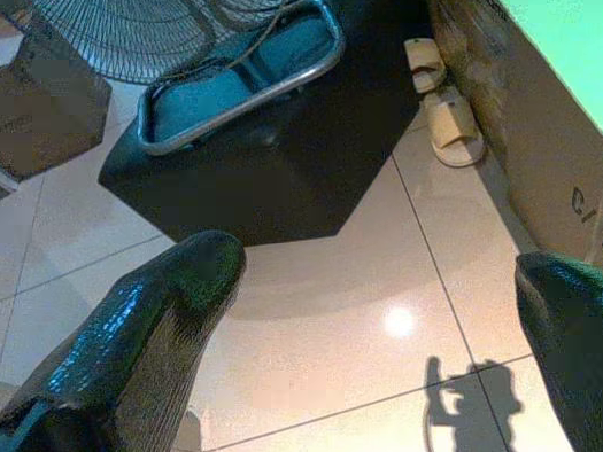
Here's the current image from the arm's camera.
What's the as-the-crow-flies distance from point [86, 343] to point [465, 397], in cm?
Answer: roughly 78.2 centimetres
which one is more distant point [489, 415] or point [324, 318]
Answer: point [324, 318]
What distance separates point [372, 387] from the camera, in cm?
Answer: roughly 80.6 centimetres
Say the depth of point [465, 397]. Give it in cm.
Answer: roughly 73.8 centimetres
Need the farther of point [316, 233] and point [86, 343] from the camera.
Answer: point [316, 233]
